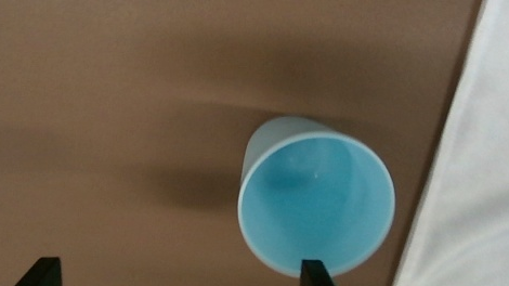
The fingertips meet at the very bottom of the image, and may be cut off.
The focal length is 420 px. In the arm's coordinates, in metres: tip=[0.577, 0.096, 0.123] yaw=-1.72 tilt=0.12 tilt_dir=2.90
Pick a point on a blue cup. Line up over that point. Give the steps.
Blue cup: at (315, 199)
Where the gripper would land: (193, 178)
Offset right in the image ≈ 0.082 m
Offset up in the image ≈ -0.013 m
Image right, in the arm's axes = (cos(yaw), sin(yaw)) = (cos(-1.72), sin(-1.72)) = (-0.149, -0.989)
Image up, in the arm's axes = (-sin(yaw), cos(yaw)) = (0.989, -0.149)
Move = offset right * image right + offset up * image up = 0.082 * (-0.149, -0.989) + (-0.013) * (0.989, -0.149) = (-0.025, -0.079) m
Target = tip + move = (0.577, 0.096) + (-0.025, -0.079) = (0.552, 0.017) m
Length of the move = sqrt((-0.025)^2 + (-0.079)^2) = 0.083 m
Lined up to begin with (within 0.02 m)? 0.083 >= 0.02, so no
